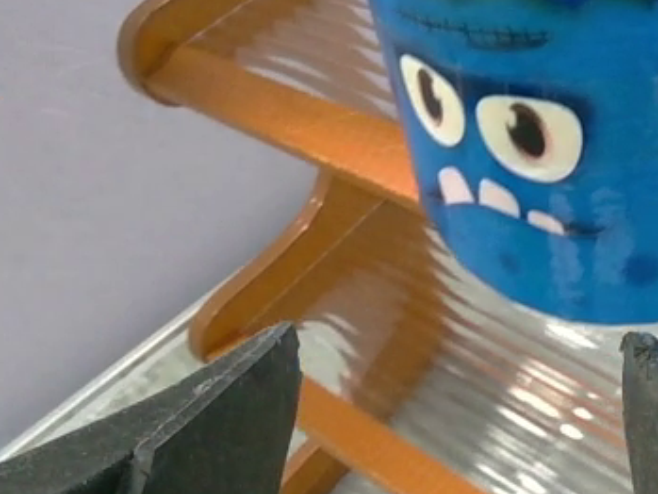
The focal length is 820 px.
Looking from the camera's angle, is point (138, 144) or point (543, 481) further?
point (138, 144)

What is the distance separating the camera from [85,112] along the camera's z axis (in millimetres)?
586

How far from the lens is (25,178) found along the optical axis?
1.922 ft

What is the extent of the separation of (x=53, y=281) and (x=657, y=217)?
54.6 centimetres

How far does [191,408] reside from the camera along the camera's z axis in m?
0.108

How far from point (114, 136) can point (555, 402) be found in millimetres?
353

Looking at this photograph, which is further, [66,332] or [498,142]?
[66,332]

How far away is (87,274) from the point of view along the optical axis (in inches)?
25.35

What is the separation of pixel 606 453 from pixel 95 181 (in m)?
0.394

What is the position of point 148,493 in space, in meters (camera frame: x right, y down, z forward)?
(-0.018, 0.026, 0.091)

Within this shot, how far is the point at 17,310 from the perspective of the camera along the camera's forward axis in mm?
626

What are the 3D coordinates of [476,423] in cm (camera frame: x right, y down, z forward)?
(9.3, 11.1, 50.6)

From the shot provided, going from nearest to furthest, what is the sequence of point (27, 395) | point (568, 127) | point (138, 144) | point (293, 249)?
point (568, 127) < point (293, 249) < point (138, 144) < point (27, 395)

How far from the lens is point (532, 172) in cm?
15.1

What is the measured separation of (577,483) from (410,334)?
5.24 inches

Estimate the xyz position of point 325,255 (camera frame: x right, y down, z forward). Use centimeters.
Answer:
(0.0, 0.4, 42.4)

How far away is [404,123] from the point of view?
185 mm

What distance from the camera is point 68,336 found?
659mm

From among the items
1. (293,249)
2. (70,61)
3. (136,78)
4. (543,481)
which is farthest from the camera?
(70,61)

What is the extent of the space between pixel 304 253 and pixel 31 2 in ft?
0.834

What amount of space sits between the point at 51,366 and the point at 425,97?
0.561 meters

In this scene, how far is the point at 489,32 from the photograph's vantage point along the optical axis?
0.136 m

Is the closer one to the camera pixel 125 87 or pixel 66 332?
pixel 125 87
